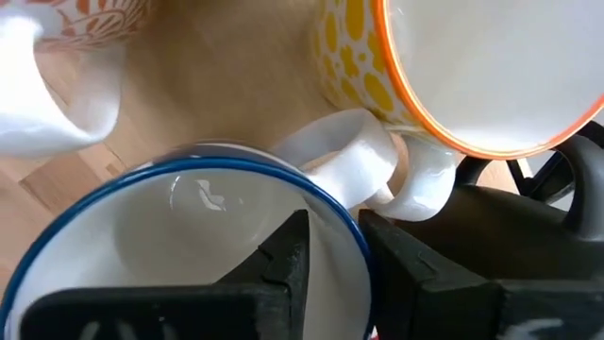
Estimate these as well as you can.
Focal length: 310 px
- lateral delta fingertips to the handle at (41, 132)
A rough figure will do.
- Left by 7 cm
